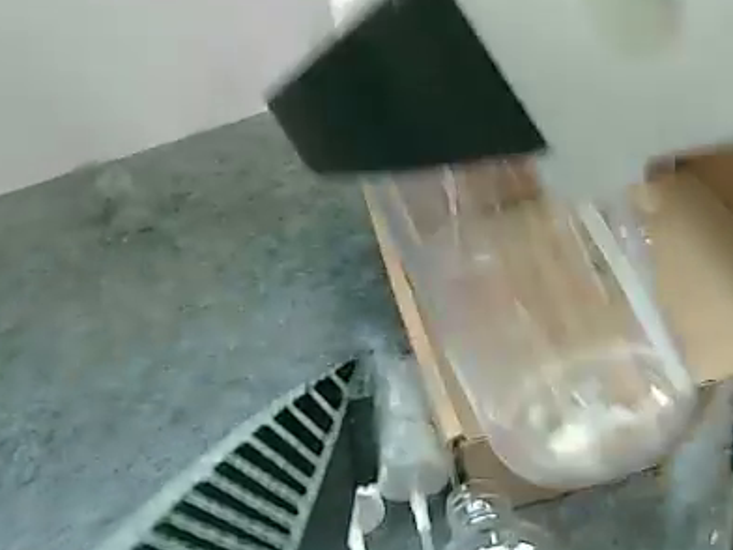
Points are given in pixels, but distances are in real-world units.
The spot at pixel (x=79, y=197) and the spot at pixel (x=238, y=532) are 38.7 centimetres apart.
Relative to the camera, the spot at pixel (x=141, y=434) sits at a depth of 32.1 centimetres.
In camera coordinates, the spot at pixel (x=359, y=405) has a depth of 12.3 centimetres.
The spot at pixel (x=397, y=451) lies at roughly 27.0 centimetres from the camera.
In this image, the depth of the spot at pixel (x=569, y=120) is roughly 9.0 centimetres.
